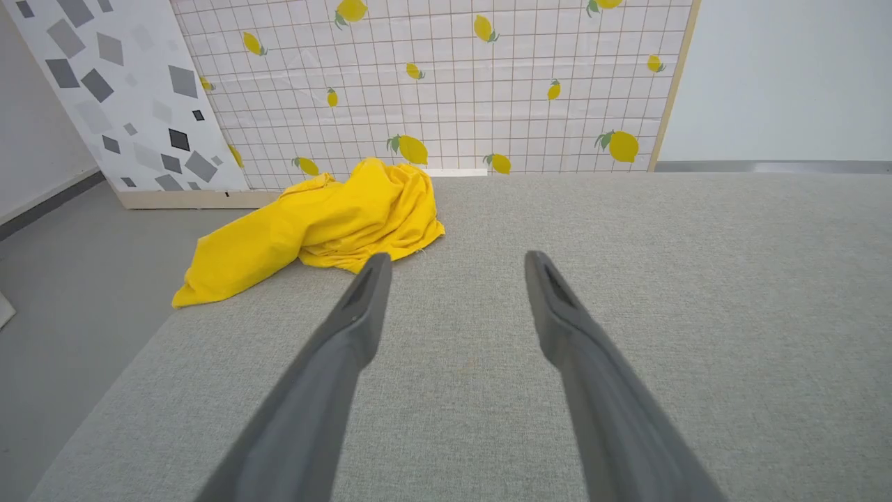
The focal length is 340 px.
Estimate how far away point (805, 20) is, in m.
0.83
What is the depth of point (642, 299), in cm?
26.5
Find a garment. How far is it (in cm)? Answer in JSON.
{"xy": [336, 222], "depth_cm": 30.8}
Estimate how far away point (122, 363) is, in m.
0.70
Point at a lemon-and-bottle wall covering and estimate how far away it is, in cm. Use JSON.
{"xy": [512, 88], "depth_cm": 85.3}
